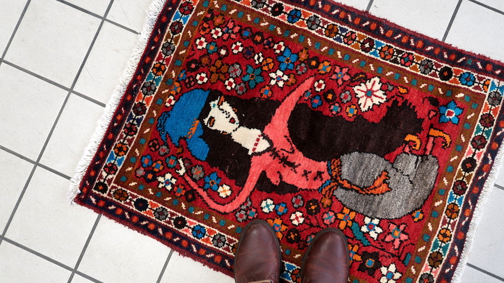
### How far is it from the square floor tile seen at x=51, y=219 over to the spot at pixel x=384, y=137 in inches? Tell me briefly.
Straight line: 33.2 inches.

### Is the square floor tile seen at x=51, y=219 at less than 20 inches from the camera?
No

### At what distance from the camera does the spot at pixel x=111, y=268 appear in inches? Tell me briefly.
41.6 inches from the camera.

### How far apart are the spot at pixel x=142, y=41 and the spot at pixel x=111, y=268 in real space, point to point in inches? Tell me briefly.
Looks like 22.2 inches.

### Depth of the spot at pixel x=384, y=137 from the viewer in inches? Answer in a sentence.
Its depth is about 40.8 inches.

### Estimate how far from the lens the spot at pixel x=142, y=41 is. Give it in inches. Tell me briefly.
42.2 inches, roughly.

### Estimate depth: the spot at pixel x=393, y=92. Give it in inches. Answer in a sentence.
I'd say 41.0 inches.

